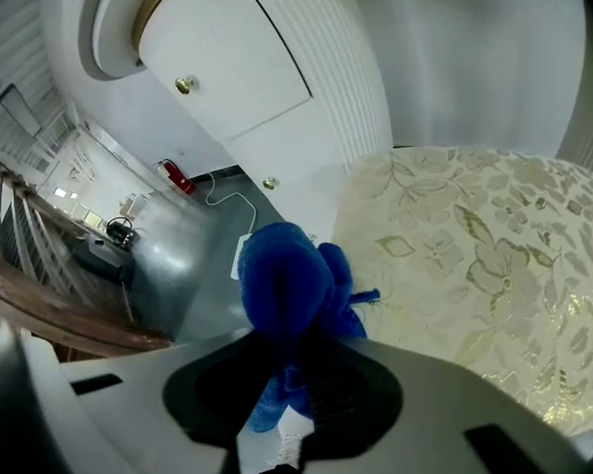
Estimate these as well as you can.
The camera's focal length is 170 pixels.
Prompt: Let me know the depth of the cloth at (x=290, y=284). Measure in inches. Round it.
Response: 4 inches

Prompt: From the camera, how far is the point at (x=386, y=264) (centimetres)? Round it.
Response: 11 centimetres

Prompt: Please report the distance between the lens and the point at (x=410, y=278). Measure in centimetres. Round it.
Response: 10 centimetres

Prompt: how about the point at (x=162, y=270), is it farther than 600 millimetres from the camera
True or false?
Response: true

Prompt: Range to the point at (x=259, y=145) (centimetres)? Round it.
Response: 28 centimetres

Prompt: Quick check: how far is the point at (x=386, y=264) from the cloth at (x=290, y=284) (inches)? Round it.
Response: 3 inches

